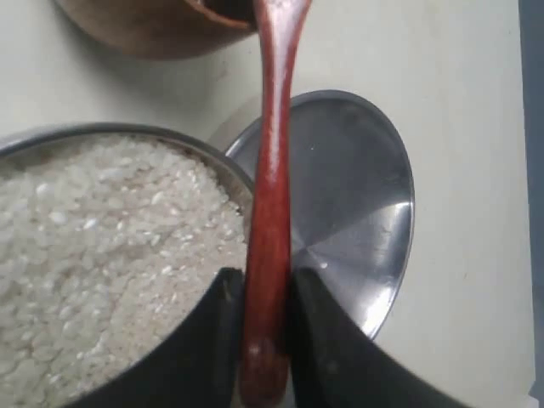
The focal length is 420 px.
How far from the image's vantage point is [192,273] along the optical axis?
159mm

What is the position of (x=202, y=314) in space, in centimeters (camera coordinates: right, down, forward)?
(-1.4, 2.7, 8.9)

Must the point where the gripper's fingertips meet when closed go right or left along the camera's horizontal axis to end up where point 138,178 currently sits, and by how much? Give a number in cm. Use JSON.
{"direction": "left", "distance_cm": 4.0}

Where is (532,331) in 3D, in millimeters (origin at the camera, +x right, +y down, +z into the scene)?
(425, 236, 687)

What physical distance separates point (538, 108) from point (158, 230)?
0.497 m

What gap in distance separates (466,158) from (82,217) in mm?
384

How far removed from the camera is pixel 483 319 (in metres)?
0.523

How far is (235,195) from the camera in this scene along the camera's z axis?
16.0 centimetres

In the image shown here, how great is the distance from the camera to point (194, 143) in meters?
0.133

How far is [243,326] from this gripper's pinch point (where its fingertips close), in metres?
0.019

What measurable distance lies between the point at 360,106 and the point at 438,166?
0.153 meters

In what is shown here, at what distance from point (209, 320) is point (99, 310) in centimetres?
6.9

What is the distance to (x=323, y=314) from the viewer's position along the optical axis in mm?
90

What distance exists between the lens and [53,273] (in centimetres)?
11.9

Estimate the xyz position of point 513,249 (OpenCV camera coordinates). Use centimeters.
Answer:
(31.7, 8.2, 55.2)

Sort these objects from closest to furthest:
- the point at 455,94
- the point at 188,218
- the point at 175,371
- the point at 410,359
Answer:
the point at 175,371 < the point at 188,218 < the point at 455,94 < the point at 410,359

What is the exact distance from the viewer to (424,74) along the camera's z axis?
0.337 meters

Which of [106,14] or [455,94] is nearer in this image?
[106,14]

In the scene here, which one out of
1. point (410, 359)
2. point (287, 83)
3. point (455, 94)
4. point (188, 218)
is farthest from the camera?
point (410, 359)

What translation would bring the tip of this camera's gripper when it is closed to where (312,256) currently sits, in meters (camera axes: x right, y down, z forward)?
(0.028, 0.014, 0.157)

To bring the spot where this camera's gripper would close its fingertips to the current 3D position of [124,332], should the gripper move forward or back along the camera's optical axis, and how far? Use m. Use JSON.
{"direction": "forward", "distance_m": 0.029}

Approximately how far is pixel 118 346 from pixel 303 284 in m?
0.083

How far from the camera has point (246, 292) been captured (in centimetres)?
10.4

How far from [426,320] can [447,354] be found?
8.4 cm

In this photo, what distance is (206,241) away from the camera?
6.14 inches

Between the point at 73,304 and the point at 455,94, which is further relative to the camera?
the point at 455,94

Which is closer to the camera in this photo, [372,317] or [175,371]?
[175,371]
